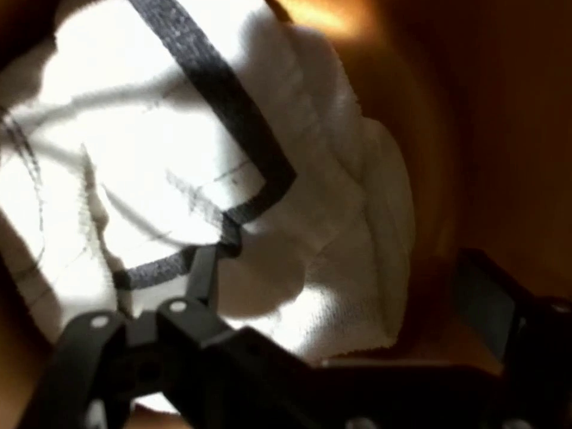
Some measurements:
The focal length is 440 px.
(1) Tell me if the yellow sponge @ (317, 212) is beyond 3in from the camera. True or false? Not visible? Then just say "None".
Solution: None
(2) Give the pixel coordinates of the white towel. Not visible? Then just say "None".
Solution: (202, 154)
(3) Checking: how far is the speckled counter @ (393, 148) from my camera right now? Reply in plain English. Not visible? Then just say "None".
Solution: None
